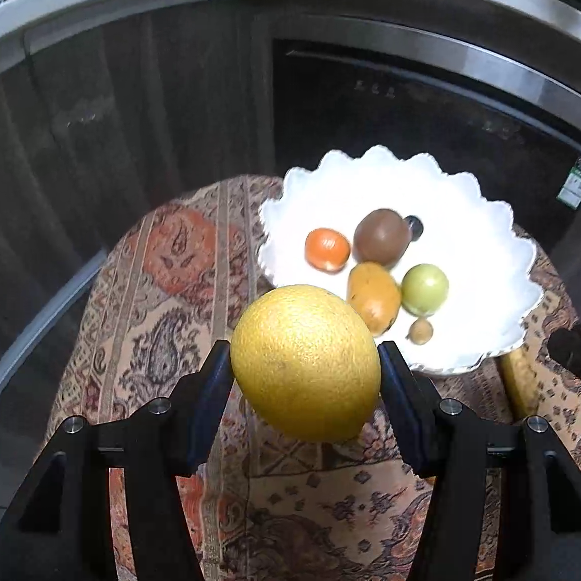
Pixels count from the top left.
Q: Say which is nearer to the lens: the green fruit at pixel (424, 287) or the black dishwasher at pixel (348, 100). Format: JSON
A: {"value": "green fruit"}
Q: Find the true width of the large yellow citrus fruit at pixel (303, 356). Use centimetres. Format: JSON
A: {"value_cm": 5.0}
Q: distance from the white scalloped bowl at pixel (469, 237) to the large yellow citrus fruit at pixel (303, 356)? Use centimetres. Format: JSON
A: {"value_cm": 32.0}
